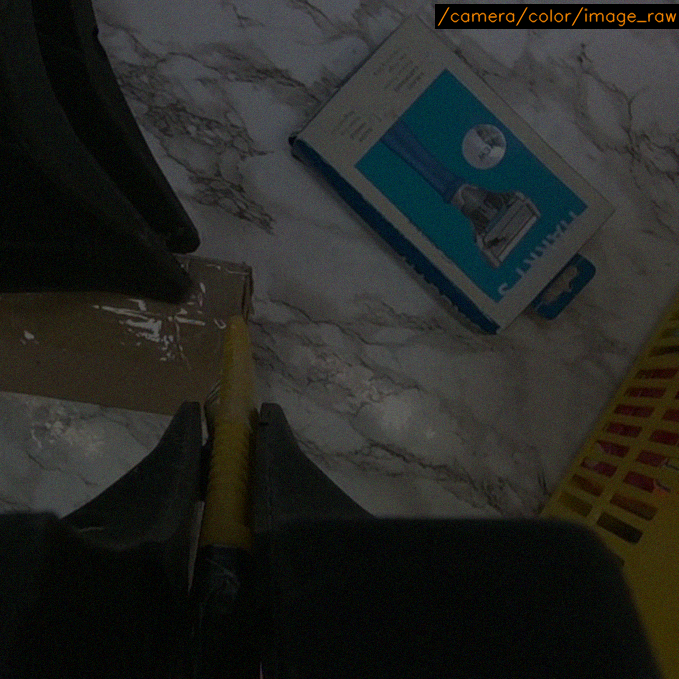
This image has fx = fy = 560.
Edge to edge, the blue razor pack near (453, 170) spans 0.12 m.
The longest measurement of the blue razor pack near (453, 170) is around 0.21 m.
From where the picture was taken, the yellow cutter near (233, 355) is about 0.16 m away.
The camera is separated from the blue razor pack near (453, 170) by 0.37 m.
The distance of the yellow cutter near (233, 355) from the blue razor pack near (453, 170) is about 0.27 m.
